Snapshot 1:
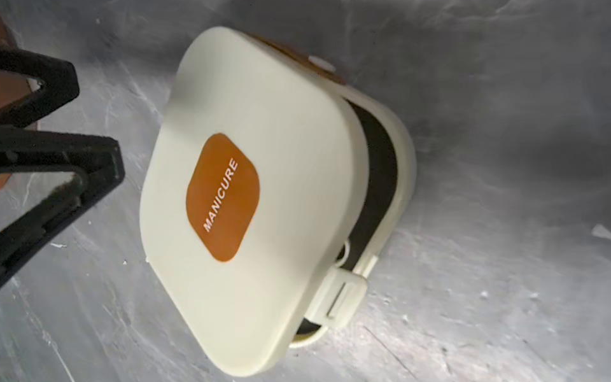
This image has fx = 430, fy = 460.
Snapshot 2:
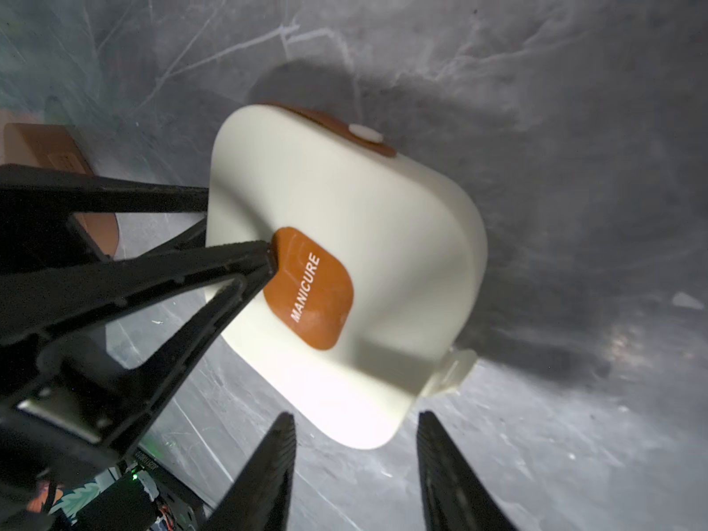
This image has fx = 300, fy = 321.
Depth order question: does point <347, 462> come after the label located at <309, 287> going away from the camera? yes
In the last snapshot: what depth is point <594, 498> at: 10.7 cm
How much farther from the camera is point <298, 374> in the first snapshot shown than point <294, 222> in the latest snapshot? 10.1 cm
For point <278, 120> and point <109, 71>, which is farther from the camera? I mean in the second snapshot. point <109, 71>
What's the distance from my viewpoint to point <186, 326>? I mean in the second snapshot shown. 9.7 cm
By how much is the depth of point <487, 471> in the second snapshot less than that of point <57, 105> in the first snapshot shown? 5.4 cm
